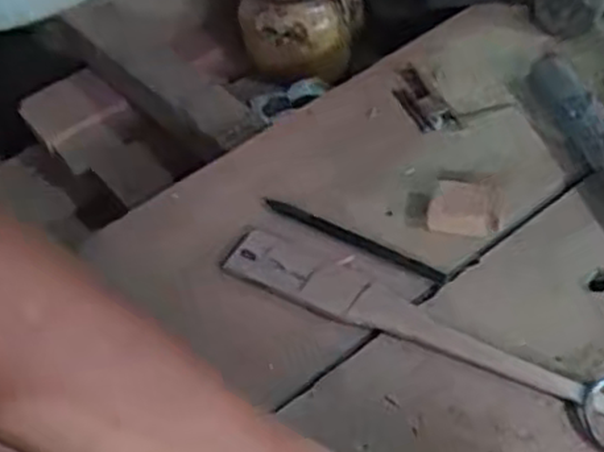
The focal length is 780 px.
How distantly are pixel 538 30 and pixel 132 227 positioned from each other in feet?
1.147

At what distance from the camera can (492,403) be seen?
1.398 feet

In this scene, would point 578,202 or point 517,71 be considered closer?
point 578,202

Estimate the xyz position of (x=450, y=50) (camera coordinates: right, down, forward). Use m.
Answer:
(0.121, -0.143, 0.622)

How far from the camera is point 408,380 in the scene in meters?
0.449

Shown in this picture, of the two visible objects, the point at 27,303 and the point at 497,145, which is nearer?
the point at 27,303

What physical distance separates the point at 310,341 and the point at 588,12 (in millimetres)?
350

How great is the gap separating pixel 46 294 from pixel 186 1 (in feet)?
1.999

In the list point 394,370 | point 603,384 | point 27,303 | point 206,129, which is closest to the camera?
point 27,303

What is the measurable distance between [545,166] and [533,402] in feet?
0.595

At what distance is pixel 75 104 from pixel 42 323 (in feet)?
1.850

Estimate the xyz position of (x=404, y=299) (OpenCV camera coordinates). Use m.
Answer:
(0.064, 0.046, 0.480)

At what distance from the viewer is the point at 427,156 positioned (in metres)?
0.549

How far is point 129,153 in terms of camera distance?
0.789 metres

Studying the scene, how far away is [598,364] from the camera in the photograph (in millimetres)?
427

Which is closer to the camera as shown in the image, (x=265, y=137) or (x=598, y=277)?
(x=598, y=277)

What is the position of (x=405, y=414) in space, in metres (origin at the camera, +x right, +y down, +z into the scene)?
(0.058, 0.106, 0.435)

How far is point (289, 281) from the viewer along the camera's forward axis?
1.634 ft

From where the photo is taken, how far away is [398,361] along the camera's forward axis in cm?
45.7

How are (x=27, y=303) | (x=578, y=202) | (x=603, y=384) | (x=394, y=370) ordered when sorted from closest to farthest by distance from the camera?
(x=27, y=303) < (x=603, y=384) < (x=394, y=370) < (x=578, y=202)

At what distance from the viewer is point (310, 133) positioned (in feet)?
1.899

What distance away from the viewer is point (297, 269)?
500mm

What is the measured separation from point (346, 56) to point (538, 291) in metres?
0.350
